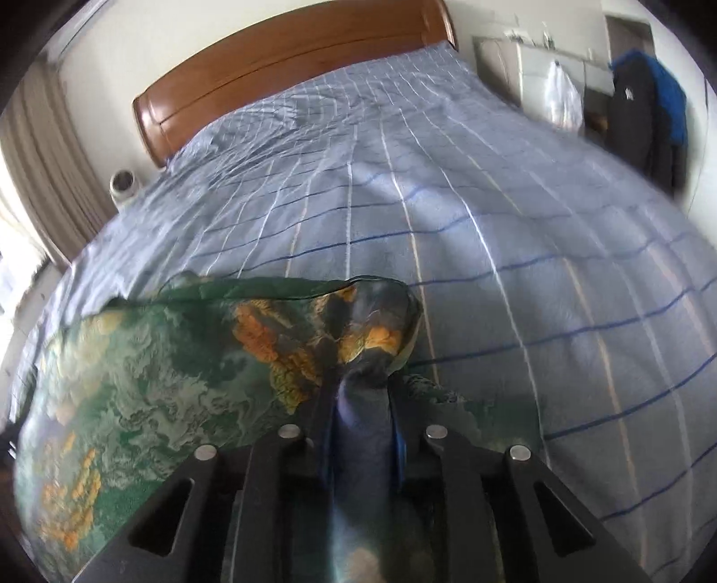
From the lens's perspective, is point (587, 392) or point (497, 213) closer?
point (587, 392)

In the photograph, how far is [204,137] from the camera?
2.874ft

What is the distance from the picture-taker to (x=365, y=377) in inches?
3.89

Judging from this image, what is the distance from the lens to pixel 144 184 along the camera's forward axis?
1.297 m

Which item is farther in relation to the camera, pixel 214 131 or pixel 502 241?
pixel 214 131

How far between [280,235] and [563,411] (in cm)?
25.6

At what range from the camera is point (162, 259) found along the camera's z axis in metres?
0.303

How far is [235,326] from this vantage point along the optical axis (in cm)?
13.4

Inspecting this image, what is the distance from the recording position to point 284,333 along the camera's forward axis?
0.419 ft

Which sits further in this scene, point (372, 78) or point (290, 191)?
point (372, 78)

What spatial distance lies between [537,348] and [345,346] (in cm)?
9.5

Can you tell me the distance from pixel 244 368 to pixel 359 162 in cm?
31.1

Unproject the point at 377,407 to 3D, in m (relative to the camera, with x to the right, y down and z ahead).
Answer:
(0.005, 0.034, 0.088)

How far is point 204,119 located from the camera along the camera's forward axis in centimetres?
104.4

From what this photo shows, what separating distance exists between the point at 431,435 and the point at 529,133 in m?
0.455

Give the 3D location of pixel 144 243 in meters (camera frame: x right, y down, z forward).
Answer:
(-0.420, -0.122, 0.394)

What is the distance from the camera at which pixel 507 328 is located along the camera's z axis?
0.128 meters

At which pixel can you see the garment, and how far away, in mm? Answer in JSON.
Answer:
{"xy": [148, 376], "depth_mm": 124}
